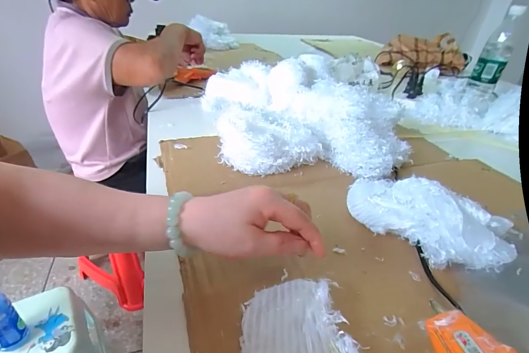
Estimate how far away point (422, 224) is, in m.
0.319
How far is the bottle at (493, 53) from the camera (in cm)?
74.7
